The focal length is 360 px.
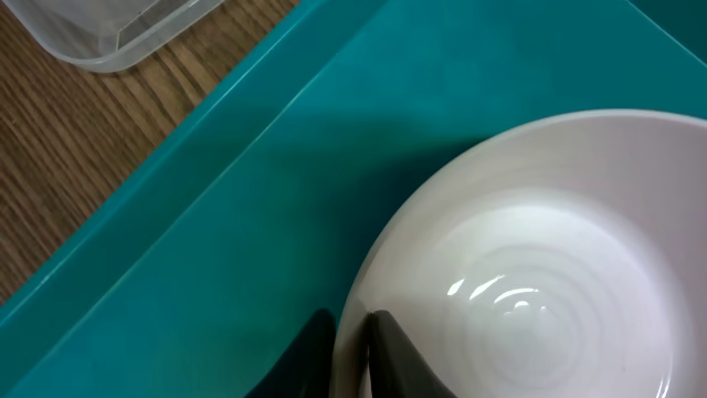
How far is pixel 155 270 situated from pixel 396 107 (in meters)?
0.10

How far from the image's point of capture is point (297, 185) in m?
0.12

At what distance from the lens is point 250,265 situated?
0.12 m

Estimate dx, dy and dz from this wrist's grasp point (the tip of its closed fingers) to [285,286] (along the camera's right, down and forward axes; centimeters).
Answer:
(-2.2, -0.5, 2.7)

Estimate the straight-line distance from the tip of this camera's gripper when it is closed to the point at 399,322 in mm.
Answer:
21

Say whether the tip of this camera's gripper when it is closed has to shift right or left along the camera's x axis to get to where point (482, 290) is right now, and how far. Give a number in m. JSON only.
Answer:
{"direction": "right", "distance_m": 0.042}

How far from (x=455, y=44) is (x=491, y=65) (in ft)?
0.05

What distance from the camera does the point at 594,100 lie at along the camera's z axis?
12.1 cm

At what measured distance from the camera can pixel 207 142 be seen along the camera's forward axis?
0.12 metres

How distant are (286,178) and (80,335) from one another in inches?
3.58

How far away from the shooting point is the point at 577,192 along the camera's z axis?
0.354 feet

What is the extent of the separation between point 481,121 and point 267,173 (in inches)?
2.97

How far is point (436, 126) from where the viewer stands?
123 millimetres

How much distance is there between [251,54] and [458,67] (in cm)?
7.0

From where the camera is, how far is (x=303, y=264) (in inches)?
4.80

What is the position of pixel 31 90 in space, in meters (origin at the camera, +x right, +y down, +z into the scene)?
(-0.120, -0.041, 0.134)

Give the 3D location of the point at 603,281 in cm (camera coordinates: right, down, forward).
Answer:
(8.0, 2.6, 11.2)

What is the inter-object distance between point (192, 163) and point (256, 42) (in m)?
0.05

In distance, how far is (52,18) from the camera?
5.20 inches

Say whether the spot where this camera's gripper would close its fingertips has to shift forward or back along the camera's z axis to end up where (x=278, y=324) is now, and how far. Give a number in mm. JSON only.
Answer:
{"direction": "forward", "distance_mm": 26}

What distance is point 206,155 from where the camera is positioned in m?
0.12

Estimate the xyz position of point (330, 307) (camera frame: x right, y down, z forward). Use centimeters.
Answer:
(-0.7, 3.7, 12.1)
